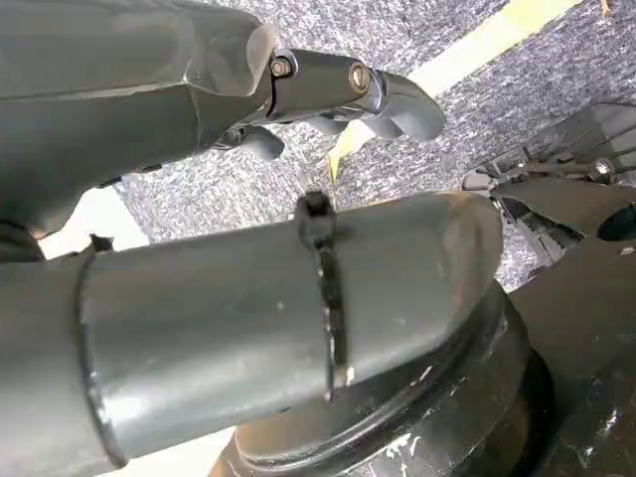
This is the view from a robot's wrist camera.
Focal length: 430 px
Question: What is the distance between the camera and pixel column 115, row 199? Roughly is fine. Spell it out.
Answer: one hundred fifteen centimetres

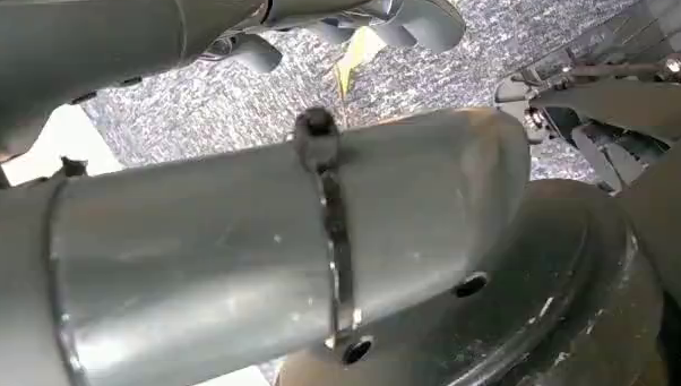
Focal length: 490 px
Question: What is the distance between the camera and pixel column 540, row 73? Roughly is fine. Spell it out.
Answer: fifty-eight centimetres

